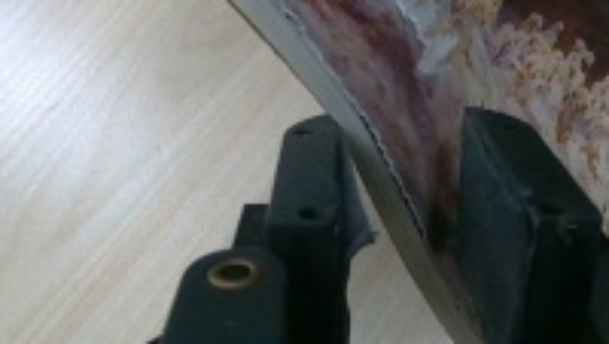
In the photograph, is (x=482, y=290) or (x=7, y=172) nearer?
(x=482, y=290)

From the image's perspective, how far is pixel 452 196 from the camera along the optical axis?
0.100 m

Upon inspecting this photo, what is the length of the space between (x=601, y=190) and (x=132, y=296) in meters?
0.126

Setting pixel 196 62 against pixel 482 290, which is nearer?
pixel 482 290

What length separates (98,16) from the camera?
0.265 meters

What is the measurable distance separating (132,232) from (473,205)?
0.133 meters

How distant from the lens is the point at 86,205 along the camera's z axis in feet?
0.702

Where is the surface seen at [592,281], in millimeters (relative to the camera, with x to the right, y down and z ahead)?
(32, 12, 72)

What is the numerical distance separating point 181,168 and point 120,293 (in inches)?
1.57

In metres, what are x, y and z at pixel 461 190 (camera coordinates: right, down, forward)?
(0.023, 0.003, 0.096)

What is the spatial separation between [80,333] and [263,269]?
0.136m

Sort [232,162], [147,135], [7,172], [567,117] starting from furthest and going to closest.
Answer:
[7,172] → [147,135] → [232,162] → [567,117]

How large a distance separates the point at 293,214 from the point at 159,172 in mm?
138

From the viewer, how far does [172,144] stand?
8.32 inches

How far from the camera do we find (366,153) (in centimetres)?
9.0

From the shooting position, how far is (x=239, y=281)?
0.232 ft

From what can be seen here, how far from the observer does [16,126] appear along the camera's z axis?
0.824 feet

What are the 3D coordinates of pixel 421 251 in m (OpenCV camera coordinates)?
(0.017, 0.011, 0.096)

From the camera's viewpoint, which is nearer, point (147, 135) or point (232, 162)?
point (232, 162)

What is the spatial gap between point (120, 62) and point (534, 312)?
200 millimetres

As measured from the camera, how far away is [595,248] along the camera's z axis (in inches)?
2.85

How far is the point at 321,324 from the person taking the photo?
0.077 m

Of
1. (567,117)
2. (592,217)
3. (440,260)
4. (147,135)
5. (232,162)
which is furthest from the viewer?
(147,135)
